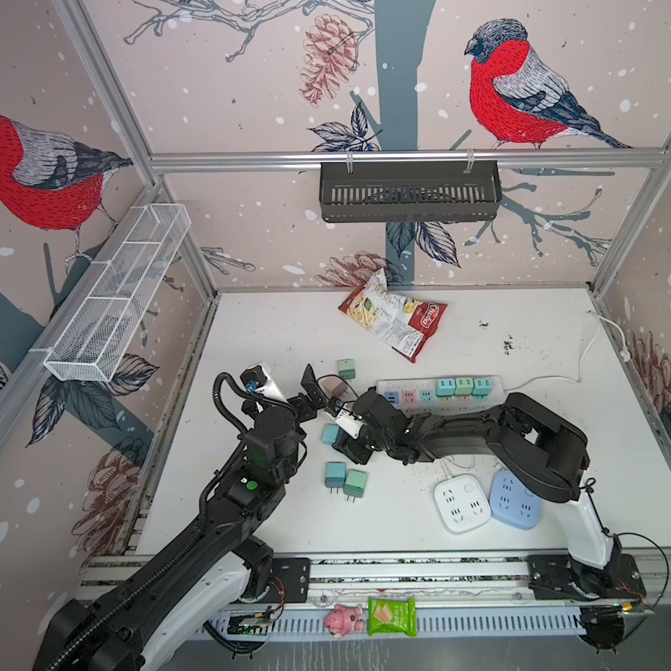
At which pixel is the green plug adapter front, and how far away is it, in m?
(355, 481), 0.849 m
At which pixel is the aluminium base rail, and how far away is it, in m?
(454, 595), 0.737 m
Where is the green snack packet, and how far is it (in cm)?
(384, 615), 69.8 cm
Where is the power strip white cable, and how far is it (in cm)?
(624, 354), 111.4 cm
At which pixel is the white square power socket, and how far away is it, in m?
(462, 505), 0.809 m
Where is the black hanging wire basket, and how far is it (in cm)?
(462, 189), 95.4 cm
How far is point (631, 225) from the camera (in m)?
1.077
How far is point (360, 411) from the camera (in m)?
0.744
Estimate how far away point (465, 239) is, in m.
1.157
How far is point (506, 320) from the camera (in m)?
1.163
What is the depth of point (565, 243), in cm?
116.0
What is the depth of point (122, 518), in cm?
86.9
